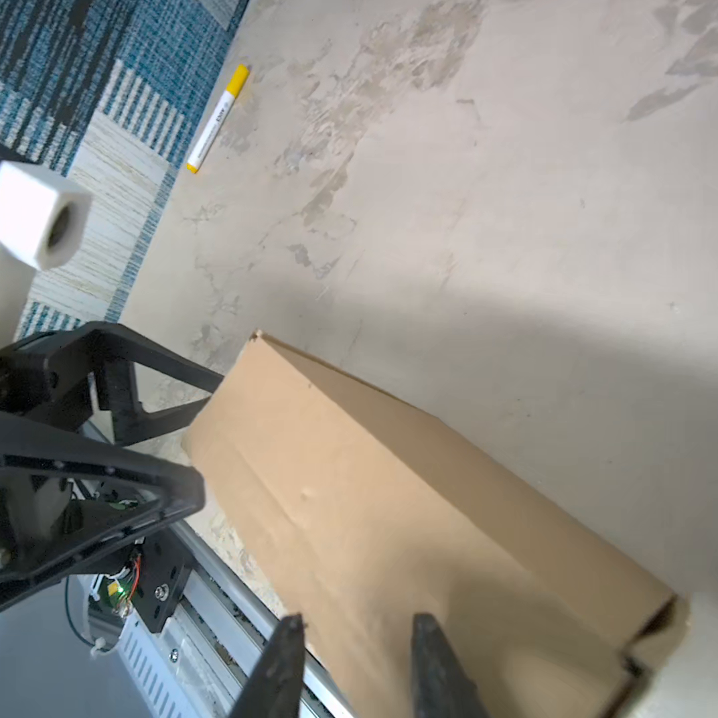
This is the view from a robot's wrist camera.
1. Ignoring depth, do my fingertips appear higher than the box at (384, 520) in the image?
no
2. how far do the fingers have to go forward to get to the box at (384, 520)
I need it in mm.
~30mm
